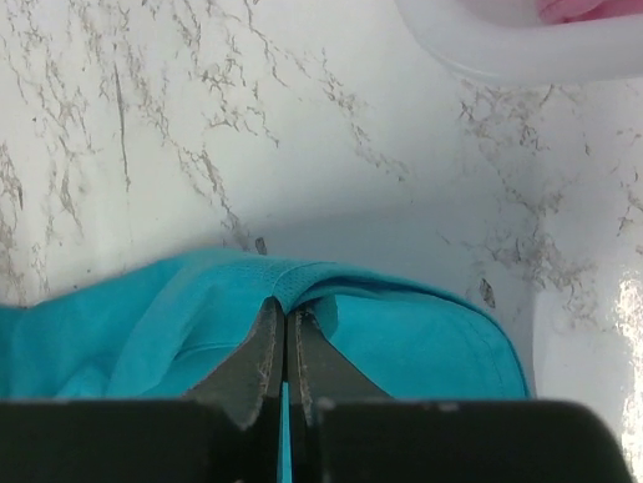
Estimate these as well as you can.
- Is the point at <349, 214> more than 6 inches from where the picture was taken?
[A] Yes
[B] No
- [A] Yes
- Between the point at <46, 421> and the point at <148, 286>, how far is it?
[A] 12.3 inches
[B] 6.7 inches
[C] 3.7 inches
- [A] 12.3 inches
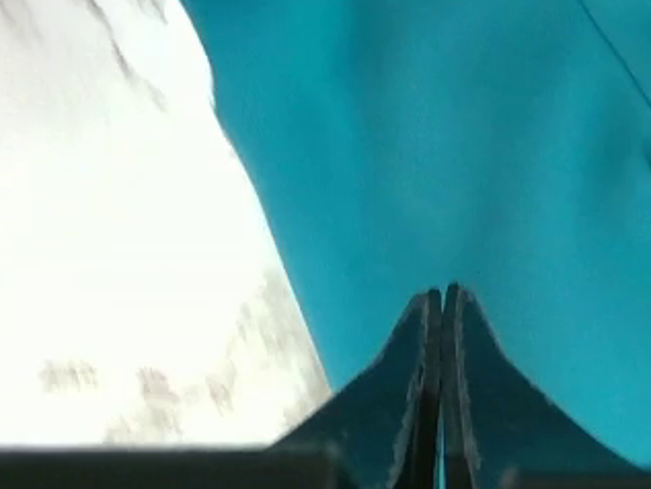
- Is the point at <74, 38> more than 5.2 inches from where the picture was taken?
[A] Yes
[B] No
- [A] Yes
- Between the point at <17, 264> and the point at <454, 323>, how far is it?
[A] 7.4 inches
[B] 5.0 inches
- [B] 5.0 inches
